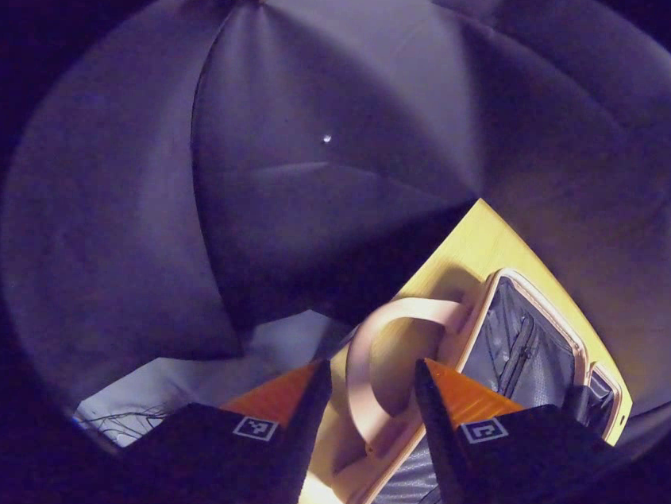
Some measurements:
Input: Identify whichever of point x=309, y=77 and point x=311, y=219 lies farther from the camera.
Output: point x=311, y=219
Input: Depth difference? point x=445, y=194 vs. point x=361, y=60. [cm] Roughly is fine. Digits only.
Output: 20
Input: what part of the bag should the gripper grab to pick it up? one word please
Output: handle
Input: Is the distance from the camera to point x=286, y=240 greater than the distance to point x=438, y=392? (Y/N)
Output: Y
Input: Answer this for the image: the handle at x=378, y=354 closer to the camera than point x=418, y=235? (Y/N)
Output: Y
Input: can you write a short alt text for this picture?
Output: a wrist camera view of a two-jaw gripper reaching towards a dark bag with pink trim in a dim space.
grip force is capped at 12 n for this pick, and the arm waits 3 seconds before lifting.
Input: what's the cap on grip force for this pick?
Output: the grip force is capped at 12 n.
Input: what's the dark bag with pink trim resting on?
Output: it's resting on a yellowish wooden-looking surface.
